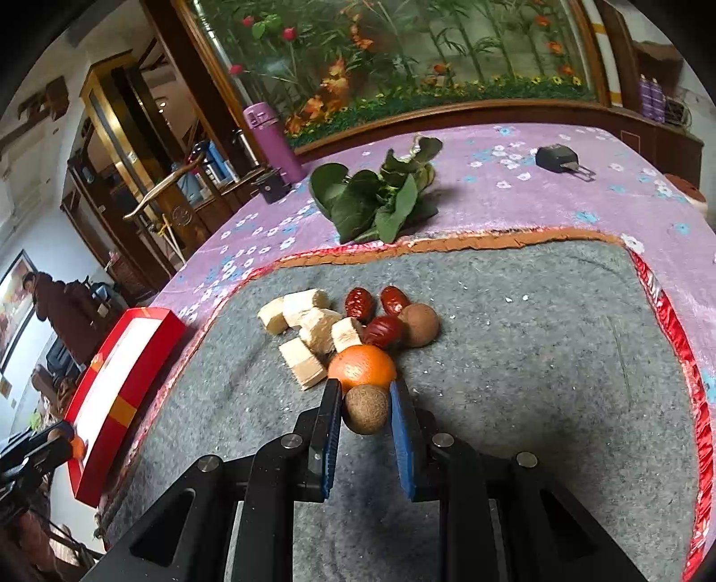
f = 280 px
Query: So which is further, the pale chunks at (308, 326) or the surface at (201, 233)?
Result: The surface at (201, 233).
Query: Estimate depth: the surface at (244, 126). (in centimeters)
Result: 117.8cm.
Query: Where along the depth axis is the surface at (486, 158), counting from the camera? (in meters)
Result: 0.327m.
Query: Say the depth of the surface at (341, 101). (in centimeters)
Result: 102.9cm.
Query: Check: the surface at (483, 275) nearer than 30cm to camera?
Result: Yes.
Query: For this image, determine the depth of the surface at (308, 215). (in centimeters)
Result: 38.9cm.
